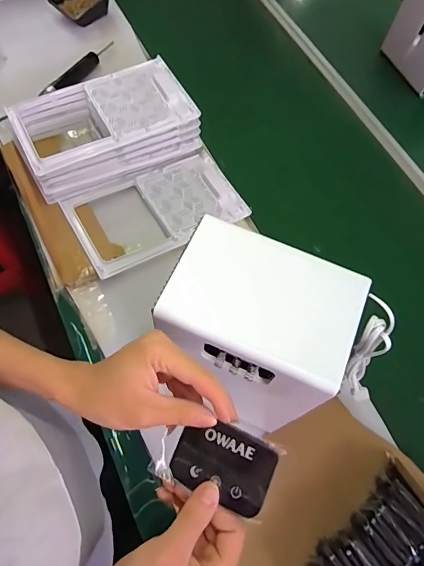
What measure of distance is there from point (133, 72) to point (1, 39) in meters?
0.541

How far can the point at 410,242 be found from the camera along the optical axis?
971 mm

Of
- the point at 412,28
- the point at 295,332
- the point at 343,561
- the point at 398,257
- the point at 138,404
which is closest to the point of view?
the point at 138,404

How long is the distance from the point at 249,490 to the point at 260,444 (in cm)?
3.6

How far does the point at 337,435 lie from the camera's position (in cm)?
72.6

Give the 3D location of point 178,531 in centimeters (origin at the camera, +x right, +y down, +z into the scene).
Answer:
(-2.6, 19.2, 32.0)

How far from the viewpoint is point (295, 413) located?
1.680 feet

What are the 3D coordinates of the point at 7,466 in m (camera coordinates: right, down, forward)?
(-0.143, 0.128, 0.289)

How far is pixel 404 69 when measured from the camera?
3.807 feet

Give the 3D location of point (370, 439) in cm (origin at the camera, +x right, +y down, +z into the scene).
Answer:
(26.7, 26.5, 69.9)

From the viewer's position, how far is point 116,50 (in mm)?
1119

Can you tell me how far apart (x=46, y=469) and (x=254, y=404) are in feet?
0.888

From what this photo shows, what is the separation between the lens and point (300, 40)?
1246mm

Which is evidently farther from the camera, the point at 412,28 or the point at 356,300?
the point at 412,28

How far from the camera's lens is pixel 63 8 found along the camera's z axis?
1.161 metres

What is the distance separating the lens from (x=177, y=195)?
2.955 feet

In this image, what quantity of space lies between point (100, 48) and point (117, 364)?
106.3 centimetres

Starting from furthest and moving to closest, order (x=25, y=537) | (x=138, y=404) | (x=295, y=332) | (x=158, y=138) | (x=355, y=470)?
(x=158, y=138), (x=355, y=470), (x=295, y=332), (x=138, y=404), (x=25, y=537)

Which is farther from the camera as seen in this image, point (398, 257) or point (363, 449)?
point (398, 257)

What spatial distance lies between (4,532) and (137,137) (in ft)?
2.393

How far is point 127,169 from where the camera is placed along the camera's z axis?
2.894ft

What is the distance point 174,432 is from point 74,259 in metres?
0.516

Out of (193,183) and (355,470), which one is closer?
(355,470)
